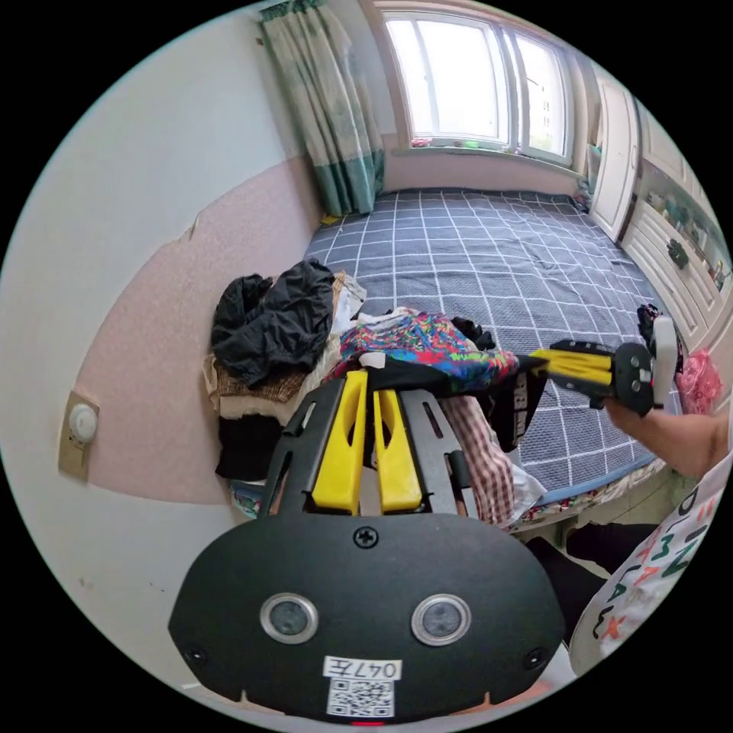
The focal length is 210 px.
Q1. Seen from the camera, which is farther off, the spot at <426, 305> or the spot at <492, 498>?
A1. Depth comparison of the spot at <426, 305> and the spot at <492, 498>: the farther is the spot at <426, 305>.

Q2. How far into the scene is the spot at <554, 427>, counting from the camera? Report lengths in mm. A rough figure will do.
A2. The spot at <554, 427> is at a depth of 491 mm.

Q3. From where the camera stands, is the spot at <373, 263> or the spot at <199, 243> closer?
A3. Of the two, the spot at <373, 263> and the spot at <199, 243>, the one nearest the camera is the spot at <199, 243>.

